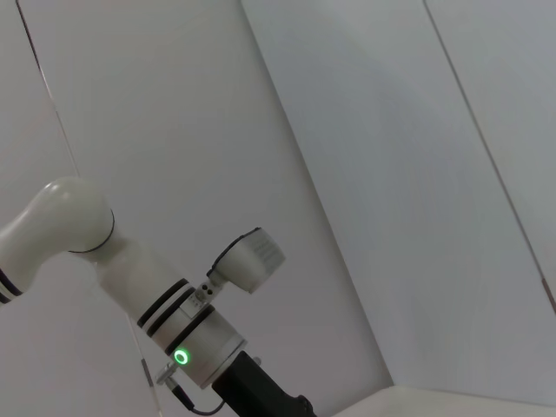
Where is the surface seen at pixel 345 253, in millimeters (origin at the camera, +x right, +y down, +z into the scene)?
(113, 79, 962)

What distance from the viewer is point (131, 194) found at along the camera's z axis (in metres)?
0.858

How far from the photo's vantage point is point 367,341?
3.145 feet

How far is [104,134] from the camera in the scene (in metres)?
0.861

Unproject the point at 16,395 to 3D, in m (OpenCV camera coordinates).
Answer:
(-0.374, 0.260, 0.742)

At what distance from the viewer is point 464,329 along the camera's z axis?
2.411 ft

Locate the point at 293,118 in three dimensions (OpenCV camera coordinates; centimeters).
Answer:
(1.7, -17.1, 98.4)

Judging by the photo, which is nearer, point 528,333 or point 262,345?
point 528,333

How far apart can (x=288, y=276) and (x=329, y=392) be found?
210 mm

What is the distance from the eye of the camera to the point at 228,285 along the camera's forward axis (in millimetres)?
889

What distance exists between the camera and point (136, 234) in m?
0.850

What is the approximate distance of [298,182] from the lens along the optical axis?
97.8cm

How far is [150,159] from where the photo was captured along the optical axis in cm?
88.2

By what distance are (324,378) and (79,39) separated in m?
0.704

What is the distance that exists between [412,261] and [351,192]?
16.1 cm

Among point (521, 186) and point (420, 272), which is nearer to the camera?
point (521, 186)

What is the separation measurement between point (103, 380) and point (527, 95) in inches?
26.91

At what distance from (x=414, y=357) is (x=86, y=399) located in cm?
50.9

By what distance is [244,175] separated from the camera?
3.084 ft

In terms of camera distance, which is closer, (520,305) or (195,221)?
(520,305)

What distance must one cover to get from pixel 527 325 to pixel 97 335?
1.958 feet
